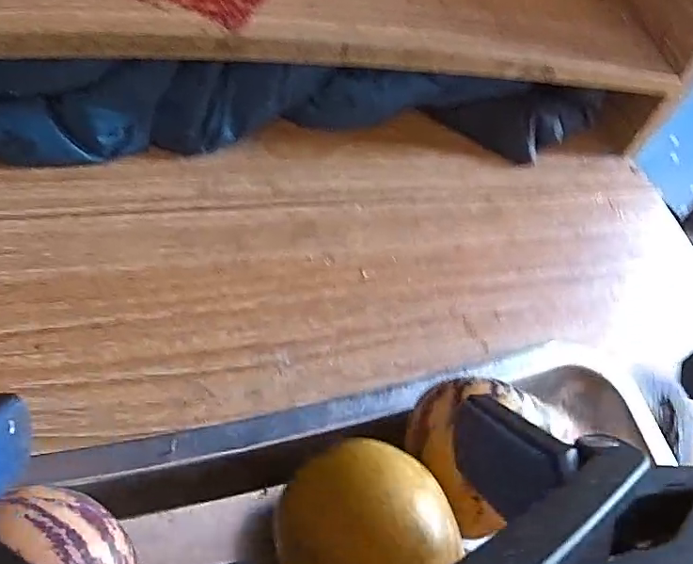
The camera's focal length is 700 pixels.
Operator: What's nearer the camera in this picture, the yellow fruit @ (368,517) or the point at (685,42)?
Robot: The yellow fruit @ (368,517)
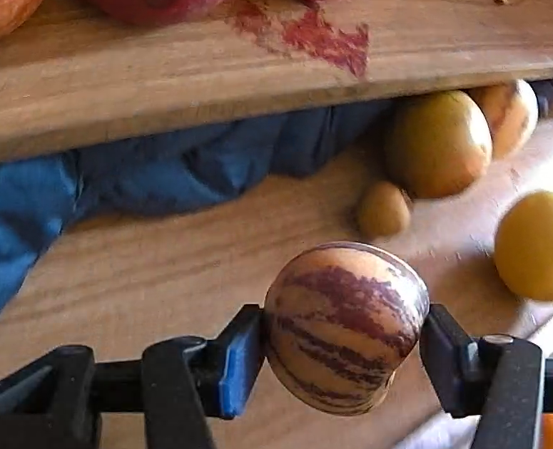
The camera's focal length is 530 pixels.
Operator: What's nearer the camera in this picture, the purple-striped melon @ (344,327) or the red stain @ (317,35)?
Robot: The purple-striped melon
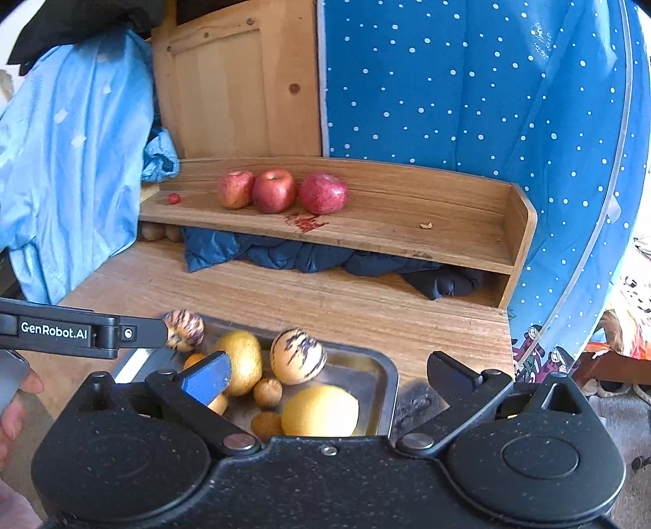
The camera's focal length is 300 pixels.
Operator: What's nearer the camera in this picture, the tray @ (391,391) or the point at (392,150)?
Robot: The tray @ (391,391)
